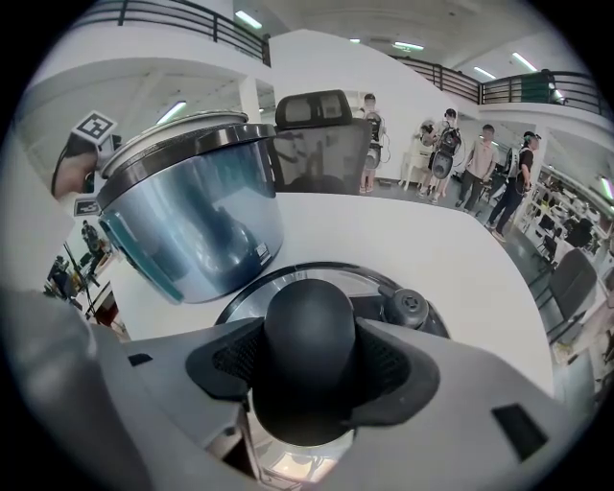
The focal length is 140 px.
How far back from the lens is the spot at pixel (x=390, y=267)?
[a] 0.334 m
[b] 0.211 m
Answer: b
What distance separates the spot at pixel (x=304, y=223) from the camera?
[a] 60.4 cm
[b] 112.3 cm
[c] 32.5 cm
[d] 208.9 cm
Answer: c
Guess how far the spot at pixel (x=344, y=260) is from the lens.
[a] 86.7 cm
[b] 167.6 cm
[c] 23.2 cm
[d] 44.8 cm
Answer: c
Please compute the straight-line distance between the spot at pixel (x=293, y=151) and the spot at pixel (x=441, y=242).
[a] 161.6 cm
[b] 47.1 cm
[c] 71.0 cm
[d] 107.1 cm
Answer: c
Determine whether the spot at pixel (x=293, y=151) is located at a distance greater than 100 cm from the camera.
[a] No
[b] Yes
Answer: a
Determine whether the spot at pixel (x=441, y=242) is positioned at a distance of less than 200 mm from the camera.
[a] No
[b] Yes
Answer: a
